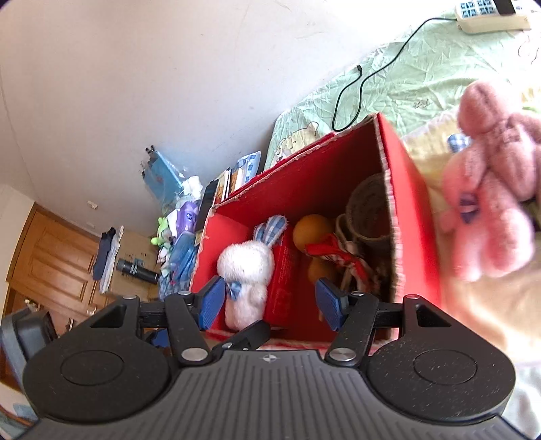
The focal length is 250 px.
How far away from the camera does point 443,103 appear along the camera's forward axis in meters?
0.27

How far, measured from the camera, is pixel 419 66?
0.33 metres

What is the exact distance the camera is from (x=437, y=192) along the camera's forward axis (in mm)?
245

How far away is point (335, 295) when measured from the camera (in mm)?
101

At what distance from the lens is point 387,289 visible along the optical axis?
0.20m

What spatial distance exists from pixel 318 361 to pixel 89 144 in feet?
4.05

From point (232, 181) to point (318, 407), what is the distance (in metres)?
0.72

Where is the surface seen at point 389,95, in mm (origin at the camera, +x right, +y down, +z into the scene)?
(209, -220, 372)

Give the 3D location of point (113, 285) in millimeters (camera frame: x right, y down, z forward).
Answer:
(-779, 323, 1044)

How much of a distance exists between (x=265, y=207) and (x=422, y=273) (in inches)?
9.51

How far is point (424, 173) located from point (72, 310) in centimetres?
274.2

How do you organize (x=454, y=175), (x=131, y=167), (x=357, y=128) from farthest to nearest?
1. (x=131, y=167)
2. (x=357, y=128)
3. (x=454, y=175)

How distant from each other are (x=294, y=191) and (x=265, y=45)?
1.394 ft

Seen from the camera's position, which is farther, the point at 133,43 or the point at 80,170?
the point at 80,170

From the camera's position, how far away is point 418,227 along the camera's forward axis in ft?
0.57

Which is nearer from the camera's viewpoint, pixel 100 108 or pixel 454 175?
pixel 454 175

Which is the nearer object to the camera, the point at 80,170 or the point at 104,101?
the point at 104,101

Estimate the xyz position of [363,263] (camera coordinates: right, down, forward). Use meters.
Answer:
(0.094, 0.044, 0.242)

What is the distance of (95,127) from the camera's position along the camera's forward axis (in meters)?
0.79

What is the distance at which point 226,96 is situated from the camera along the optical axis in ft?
2.14

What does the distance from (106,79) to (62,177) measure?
99.9 cm

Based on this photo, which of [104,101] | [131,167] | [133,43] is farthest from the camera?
[131,167]

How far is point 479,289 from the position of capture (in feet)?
0.55
